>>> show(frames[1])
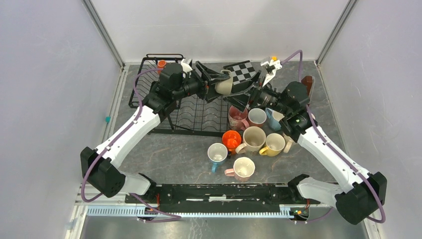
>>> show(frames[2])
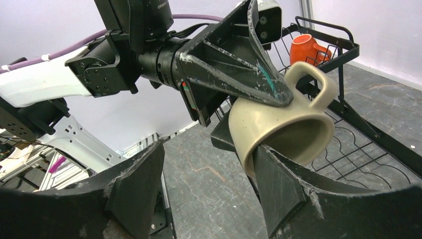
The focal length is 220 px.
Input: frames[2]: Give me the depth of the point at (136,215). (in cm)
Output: Estimated at 9.2 centimeters.
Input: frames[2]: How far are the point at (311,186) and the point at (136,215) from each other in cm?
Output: It comes to 7.1 centimeters.
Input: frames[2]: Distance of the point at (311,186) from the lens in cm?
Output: 6.9 centimeters.
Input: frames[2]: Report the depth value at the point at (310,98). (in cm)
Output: Estimated at 59.8 centimeters.
